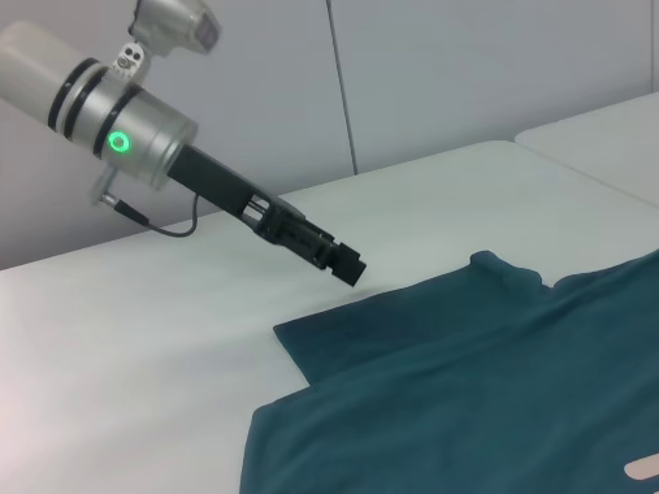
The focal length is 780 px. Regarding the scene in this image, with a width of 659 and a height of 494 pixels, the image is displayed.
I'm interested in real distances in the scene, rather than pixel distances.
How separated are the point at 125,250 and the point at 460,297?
1.174 feet

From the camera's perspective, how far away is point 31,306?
2.294 ft

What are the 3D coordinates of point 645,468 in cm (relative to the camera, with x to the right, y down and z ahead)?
(15.9, 11.1, 39.6)

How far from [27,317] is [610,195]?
1.685 feet

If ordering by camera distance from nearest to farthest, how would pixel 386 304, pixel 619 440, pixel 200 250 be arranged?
pixel 619 440 < pixel 386 304 < pixel 200 250

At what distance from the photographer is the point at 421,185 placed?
2.624ft

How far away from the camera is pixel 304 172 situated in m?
0.871

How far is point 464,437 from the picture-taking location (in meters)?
0.440

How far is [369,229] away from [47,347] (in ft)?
0.948

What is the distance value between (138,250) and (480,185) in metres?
0.340

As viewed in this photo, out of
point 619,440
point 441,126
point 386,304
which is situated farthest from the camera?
point 441,126

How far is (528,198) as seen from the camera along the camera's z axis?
72.2 centimetres

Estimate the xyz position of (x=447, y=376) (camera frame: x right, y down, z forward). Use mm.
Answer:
(74, 81, 492)

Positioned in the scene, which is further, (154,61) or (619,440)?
(154,61)

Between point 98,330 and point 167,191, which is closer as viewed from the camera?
point 98,330

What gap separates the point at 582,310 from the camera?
0.531m

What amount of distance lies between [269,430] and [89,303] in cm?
27.5

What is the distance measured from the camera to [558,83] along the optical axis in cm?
90.9

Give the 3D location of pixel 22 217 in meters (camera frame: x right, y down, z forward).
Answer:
(-0.310, -0.030, 0.813)

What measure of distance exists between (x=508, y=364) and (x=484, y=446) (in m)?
0.076

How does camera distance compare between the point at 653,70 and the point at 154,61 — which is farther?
the point at 653,70

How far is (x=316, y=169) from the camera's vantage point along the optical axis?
874mm

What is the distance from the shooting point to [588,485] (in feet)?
1.287
